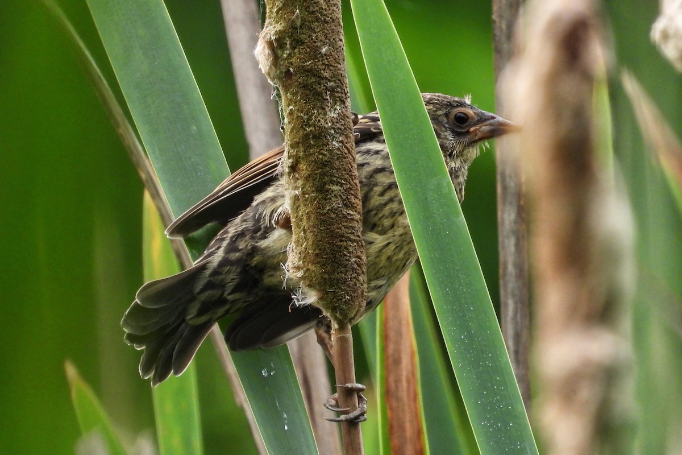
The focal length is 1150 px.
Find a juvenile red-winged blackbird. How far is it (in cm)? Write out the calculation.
Location: (269, 240)
Endpoints: (129, 342), (495, 115)
Apparent size = sqrt((495 - 129)^2 + (342 - 115)^2) = 431 px
Physical size: about 17.3 cm
Depth = focal length * physical size / apparent size = 1150 * 17.3 / 431 = 46.2 cm
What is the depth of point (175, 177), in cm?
38.0
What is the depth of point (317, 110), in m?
0.322
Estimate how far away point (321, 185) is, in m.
0.326
